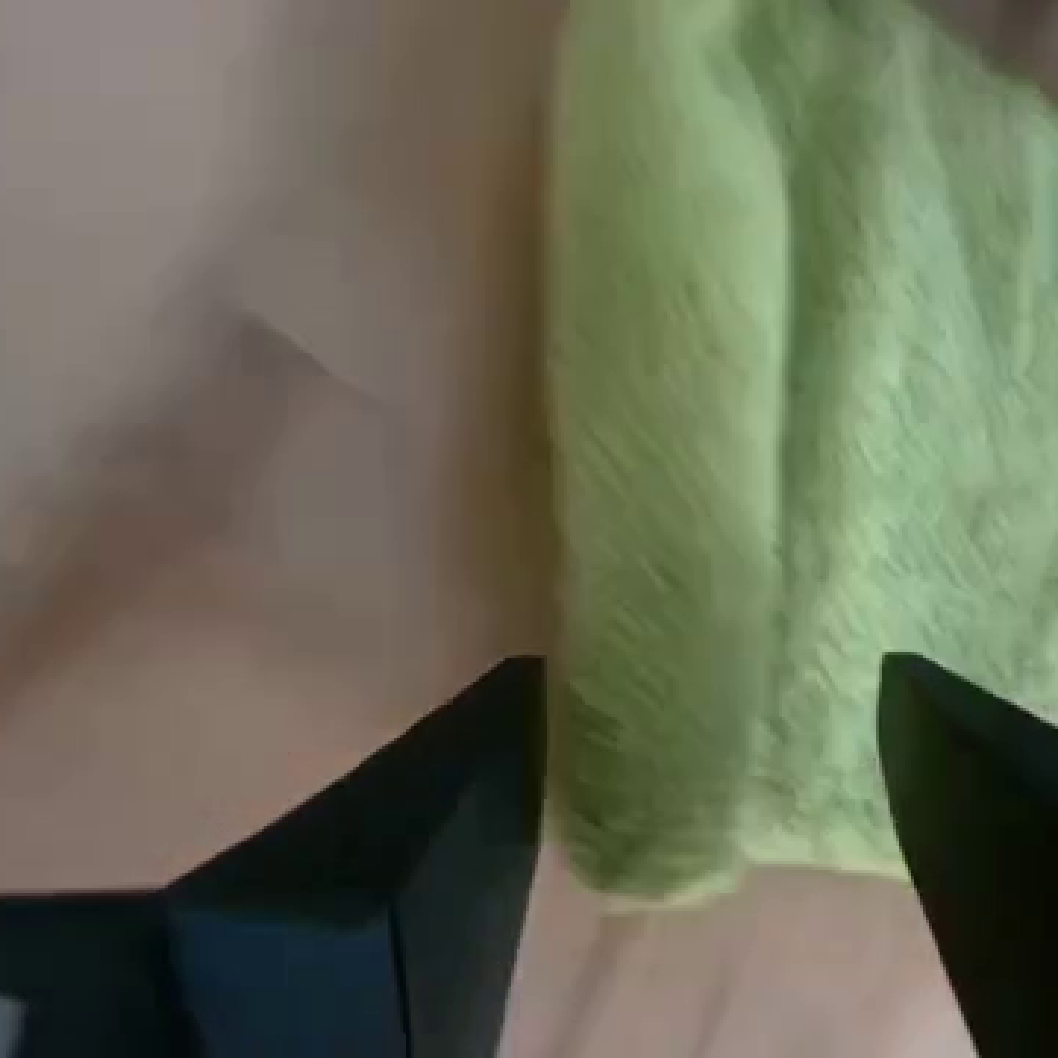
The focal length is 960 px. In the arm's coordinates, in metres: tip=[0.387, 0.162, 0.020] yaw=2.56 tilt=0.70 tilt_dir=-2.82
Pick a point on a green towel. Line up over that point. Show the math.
Green towel: pixel (980, 424)
Going straight down, the gripper lands at: (654, 695)
Gap right in the picture ≈ 0.068 m
Gap up in the picture ≈ 0.047 m
Picture right, in the arm's axes = (cos(yaw), sin(yaw)) = (cos(2.56), sin(2.56)) = (-0.836, 0.549)
Picture up, in the arm's axes = (-sin(yaw), cos(yaw)) = (-0.549, -0.836)
Move = gap right * picture right + gap up * picture up = 0.068 * (-0.836, 0.549) + 0.047 * (-0.549, -0.836) = (-0.083, -0.002) m
Target = tip + move = (0.387, 0.162) + (-0.083, -0.002) = (0.304, 0.160) m
Length of the move = sqrt((-0.083)^2 + (-0.002)^2) = 0.083 m
Lined up already (within 0.02 m)? 0.083 >= 0.02, so no
